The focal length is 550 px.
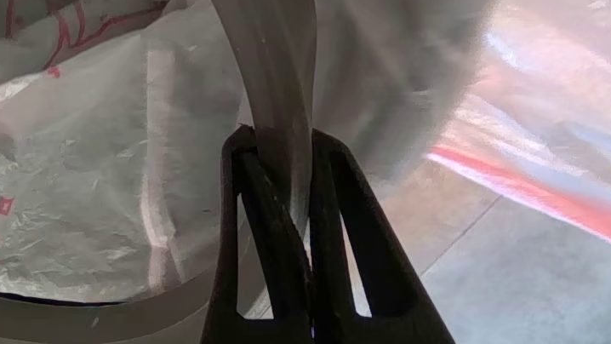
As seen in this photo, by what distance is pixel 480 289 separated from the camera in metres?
0.677

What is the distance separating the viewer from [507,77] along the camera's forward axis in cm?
29.8

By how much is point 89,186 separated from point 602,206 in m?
0.251

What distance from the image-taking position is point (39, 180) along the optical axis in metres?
0.196

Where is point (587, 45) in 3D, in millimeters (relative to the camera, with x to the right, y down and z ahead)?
(132, -60, 271)

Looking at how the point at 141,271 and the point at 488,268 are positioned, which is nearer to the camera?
the point at 141,271

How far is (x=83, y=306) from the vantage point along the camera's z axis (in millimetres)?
201

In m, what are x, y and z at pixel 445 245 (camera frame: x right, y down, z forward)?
(0.154, 0.082, 0.628)

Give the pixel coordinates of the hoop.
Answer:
(258,31)

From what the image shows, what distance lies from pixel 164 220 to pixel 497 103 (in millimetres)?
200

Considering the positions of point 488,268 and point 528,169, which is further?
point 488,268

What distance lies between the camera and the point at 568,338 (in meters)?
0.751

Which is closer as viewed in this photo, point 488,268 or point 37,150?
point 37,150

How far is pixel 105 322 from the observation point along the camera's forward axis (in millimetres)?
195

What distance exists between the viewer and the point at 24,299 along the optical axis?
207mm

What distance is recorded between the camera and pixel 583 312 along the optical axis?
0.697m

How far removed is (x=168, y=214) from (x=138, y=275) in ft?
0.092

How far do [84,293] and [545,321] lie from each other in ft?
2.182
